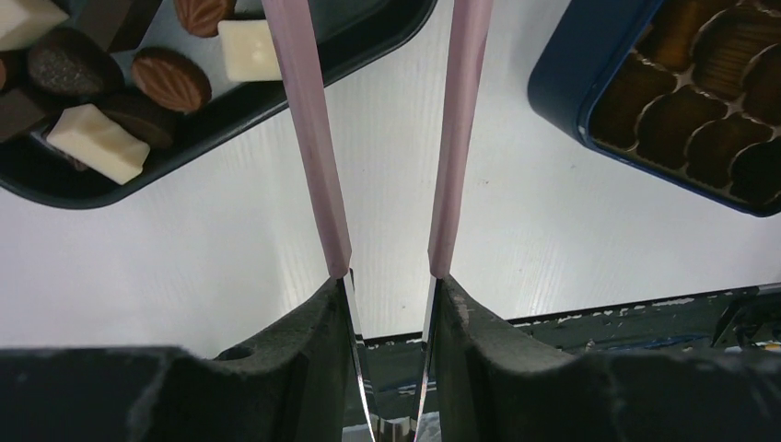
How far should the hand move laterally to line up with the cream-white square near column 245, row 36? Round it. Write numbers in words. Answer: seven centimetres to the left
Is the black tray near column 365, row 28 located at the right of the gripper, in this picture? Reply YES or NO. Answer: NO
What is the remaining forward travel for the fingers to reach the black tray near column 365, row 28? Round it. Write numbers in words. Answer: twelve centimetres
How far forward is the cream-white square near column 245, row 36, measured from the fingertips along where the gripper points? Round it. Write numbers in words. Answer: ten centimetres
